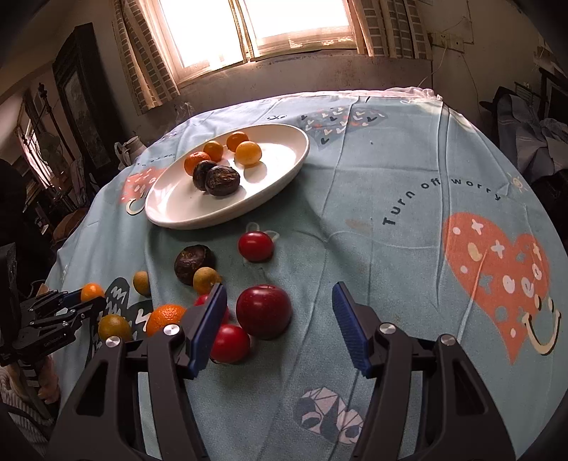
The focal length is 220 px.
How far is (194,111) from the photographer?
107.2cm

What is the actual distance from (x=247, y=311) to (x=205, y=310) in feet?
0.18

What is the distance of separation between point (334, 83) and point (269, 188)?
100.7 cm

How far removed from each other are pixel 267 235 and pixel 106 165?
1.85 m

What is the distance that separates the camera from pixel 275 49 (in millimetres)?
795

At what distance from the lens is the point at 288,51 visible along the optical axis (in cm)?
79.3

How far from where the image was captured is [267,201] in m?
0.25

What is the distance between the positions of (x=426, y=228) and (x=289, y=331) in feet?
0.48

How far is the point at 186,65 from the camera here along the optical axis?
0.98m

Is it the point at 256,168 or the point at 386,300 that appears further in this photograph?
the point at 256,168

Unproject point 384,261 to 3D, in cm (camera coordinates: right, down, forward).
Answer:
(8.2, 2.4, 15.9)

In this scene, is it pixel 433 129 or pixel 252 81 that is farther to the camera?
pixel 252 81

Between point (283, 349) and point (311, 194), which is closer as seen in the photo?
point (283, 349)

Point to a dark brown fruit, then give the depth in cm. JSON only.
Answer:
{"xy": [194, 264], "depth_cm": 19.4}

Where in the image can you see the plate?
(170,220)

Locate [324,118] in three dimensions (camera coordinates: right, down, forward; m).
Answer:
(0.079, -0.206, 0.356)

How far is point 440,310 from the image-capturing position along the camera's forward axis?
0.12 m

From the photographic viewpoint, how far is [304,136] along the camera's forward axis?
286 millimetres

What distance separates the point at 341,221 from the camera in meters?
0.20

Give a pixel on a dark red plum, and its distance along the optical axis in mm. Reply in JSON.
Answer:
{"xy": [263, 311], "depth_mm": 135}
